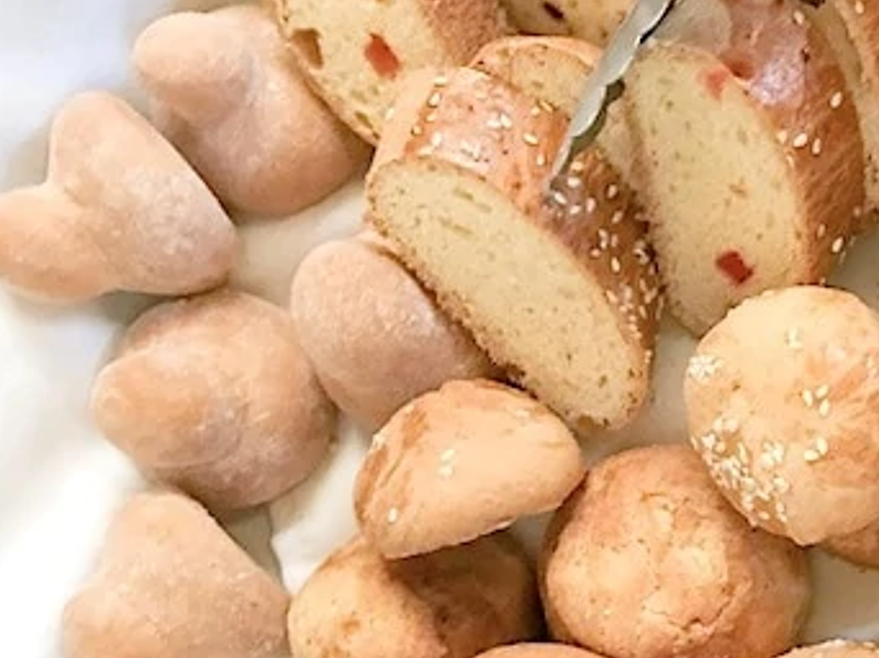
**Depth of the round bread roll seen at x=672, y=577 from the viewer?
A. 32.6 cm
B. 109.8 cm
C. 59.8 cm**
C

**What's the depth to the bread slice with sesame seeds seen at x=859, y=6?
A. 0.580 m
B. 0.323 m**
A

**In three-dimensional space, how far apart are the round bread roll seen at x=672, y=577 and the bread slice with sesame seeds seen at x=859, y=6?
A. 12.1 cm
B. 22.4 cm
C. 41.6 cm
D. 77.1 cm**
A

